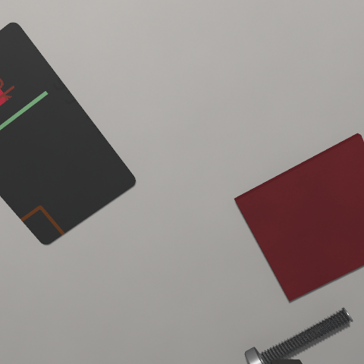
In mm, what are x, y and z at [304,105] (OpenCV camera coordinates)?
(52, -33, 218)

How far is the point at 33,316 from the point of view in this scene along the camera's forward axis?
234 millimetres

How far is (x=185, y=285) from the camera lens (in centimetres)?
23.9

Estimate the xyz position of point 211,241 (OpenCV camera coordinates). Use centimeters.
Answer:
(1.4, 2.8, 23.3)

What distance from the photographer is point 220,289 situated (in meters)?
0.242

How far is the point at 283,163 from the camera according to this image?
0.740ft

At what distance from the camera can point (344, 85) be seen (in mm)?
217

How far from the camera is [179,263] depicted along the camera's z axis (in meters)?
0.235

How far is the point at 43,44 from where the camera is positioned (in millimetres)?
195

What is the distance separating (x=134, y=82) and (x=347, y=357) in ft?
0.591

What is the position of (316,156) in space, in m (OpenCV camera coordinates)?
(0.059, -0.011, 0.225)

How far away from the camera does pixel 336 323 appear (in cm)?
24.5

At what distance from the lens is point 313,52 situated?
0.211 metres
